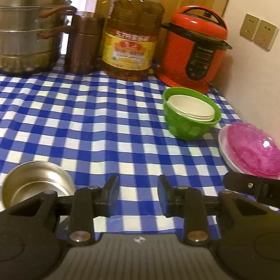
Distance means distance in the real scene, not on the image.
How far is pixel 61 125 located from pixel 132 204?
9.29 inches

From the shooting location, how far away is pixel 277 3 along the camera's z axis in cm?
40.8

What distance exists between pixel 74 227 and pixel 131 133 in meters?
0.391

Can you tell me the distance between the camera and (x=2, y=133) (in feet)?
1.162

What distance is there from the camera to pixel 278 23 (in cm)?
42.9

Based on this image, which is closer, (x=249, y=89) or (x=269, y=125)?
(x=269, y=125)

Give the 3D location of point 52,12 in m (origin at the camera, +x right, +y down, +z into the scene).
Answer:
(-0.215, -0.307, 0.381)

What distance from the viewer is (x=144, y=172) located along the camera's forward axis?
381 millimetres

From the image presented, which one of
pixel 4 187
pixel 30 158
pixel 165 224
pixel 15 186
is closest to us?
pixel 4 187

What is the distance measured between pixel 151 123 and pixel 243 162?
0.243m

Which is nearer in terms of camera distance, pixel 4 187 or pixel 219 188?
pixel 4 187

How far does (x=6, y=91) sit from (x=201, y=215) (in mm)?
570

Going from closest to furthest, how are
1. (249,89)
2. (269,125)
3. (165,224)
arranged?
(165,224) < (269,125) < (249,89)

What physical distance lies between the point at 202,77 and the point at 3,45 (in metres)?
0.631

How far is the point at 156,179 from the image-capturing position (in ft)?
1.234

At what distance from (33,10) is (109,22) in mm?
232

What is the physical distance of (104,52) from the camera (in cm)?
58.9

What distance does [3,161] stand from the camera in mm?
310

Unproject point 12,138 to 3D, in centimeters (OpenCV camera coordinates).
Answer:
(-26.3, 0.1, 35.4)

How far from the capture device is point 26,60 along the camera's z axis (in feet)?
1.617

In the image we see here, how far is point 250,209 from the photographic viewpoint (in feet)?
0.254

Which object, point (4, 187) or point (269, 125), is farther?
point (269, 125)

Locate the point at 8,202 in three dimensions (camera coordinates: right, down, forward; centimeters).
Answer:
(-19.5, 9.6, 24.0)
